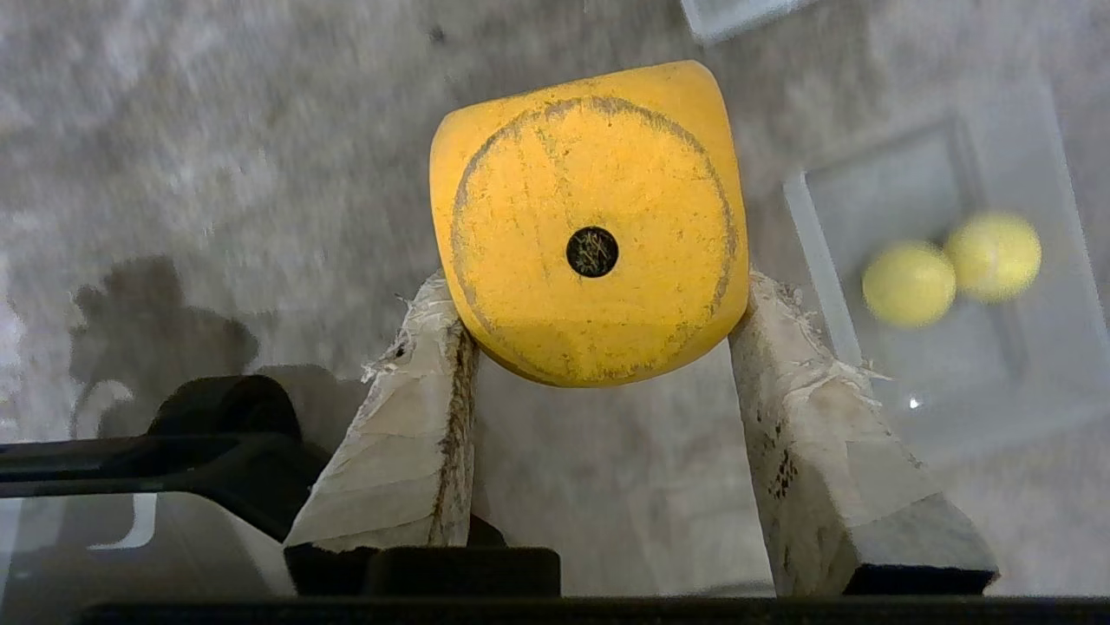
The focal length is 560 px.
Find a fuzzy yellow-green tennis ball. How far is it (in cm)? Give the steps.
Pixel: (907, 276)
Endpoints: (909, 241), (909, 327)
Span in pixels = 327 - 241 = 86 px
Actual span ~ 7.0 cm
Distance from the camera = focal length * actual span / span in pixels = 560 * 7.0 / 86 = 45.6 cm
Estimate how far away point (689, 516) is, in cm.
54.5
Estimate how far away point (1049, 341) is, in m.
0.469
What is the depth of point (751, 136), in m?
0.481
